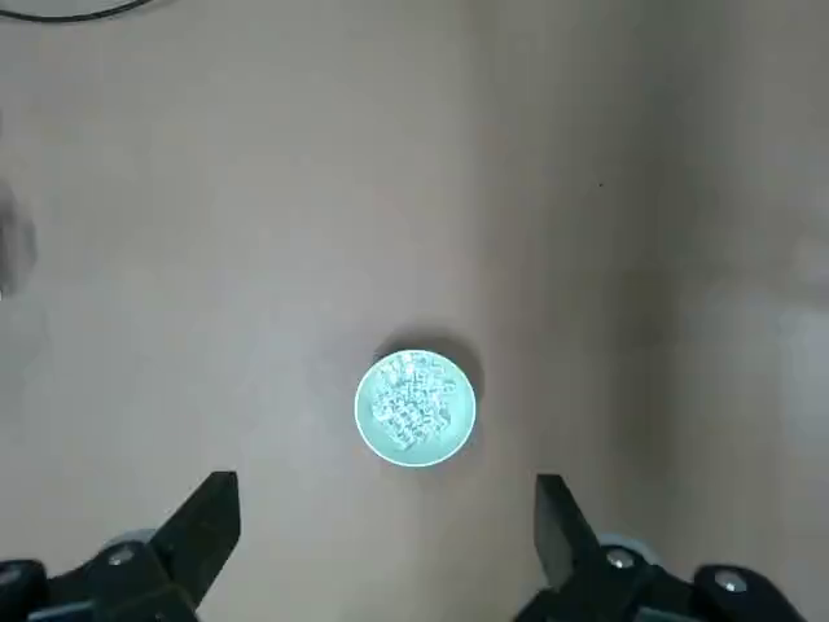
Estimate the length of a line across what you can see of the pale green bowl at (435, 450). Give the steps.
Real size ≈ 13.7 cm
Opposite edges: (355, 408), (476, 408)
Size in the image = 476 - 355 = 121 px
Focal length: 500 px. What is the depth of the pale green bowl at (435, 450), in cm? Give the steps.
Depth = focal length * real size / size in the image = 500 * 13.7 / 121 = 56.6 cm
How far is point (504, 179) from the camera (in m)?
0.580
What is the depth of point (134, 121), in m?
0.572
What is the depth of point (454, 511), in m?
0.635
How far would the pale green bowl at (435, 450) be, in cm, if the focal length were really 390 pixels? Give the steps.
Depth = focal length * real size / size in the image = 390 * 13.7 / 121 = 44.2 cm
